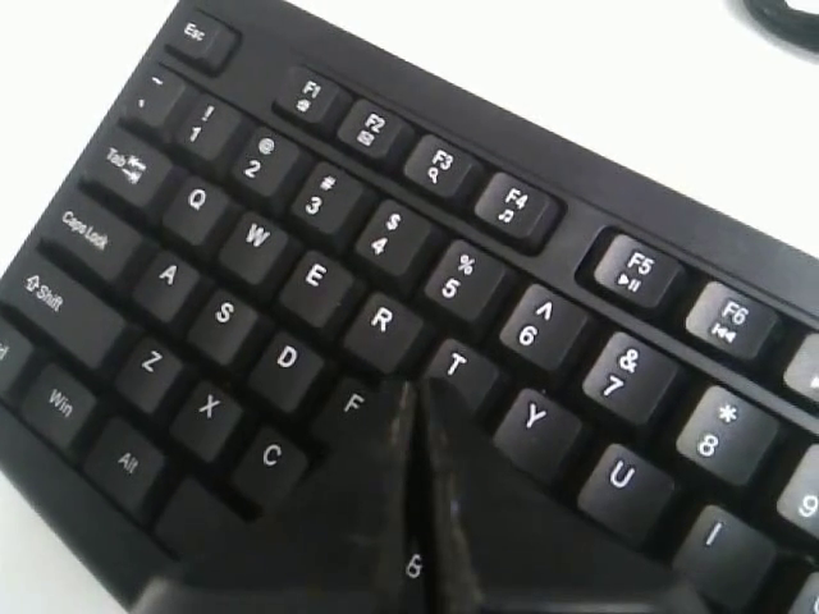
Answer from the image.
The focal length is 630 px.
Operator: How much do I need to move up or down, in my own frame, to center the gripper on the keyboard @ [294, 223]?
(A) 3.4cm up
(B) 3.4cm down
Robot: A
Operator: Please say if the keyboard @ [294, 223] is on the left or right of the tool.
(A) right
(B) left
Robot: B
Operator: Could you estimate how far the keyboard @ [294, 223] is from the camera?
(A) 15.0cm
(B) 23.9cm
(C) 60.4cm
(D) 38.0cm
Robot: A
